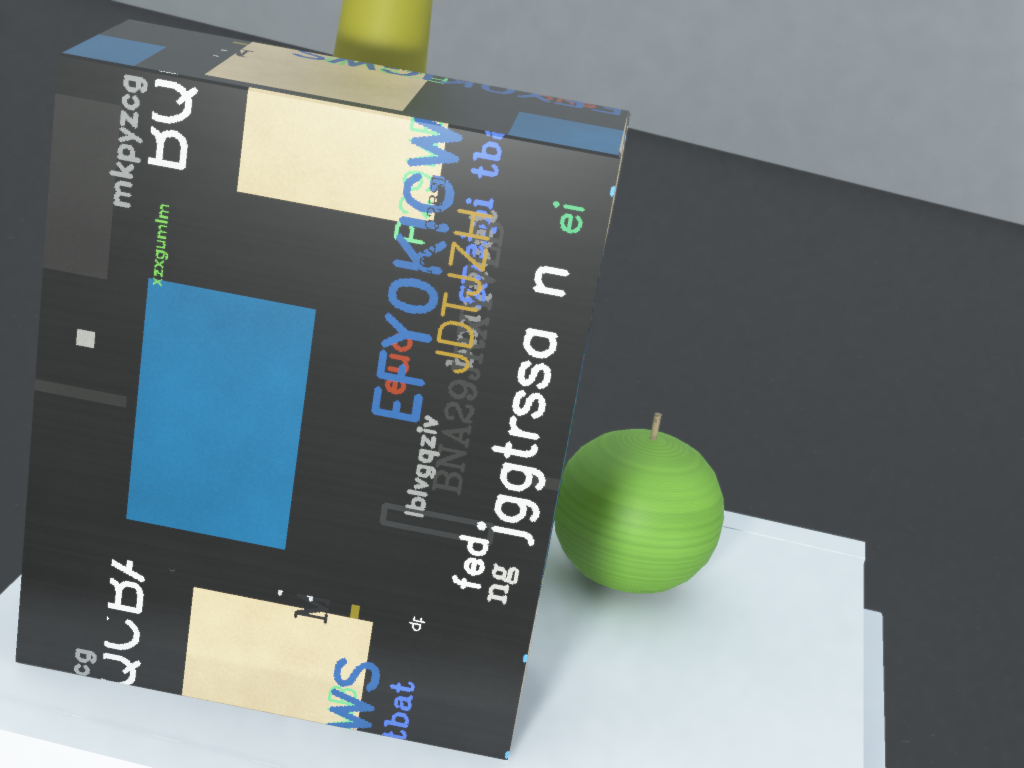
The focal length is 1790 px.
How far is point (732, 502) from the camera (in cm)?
226.6
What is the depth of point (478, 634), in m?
0.540
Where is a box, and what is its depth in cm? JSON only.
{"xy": [306, 379], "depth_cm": 51.7}
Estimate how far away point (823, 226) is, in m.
3.642
